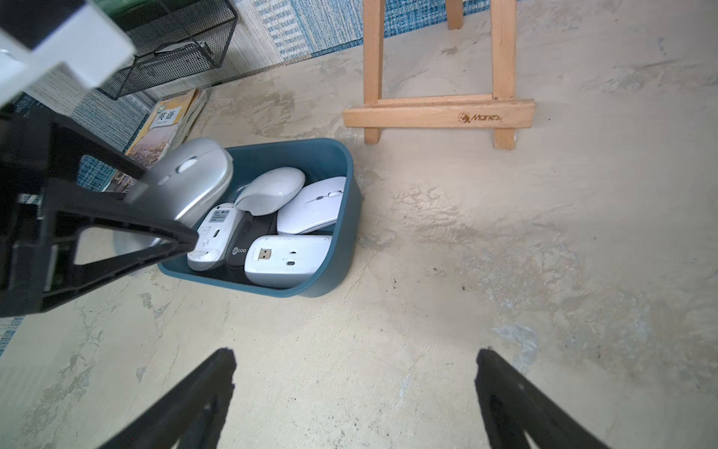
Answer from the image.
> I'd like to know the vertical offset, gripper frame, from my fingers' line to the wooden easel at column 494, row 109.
7.1 cm up
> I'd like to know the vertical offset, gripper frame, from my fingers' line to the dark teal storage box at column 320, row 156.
1.8 cm up
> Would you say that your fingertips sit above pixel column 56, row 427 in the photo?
yes
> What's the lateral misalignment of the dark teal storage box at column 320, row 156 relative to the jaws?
4.4 cm left
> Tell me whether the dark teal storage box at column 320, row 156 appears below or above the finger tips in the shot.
above
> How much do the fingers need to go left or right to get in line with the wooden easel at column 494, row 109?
12.6 cm right
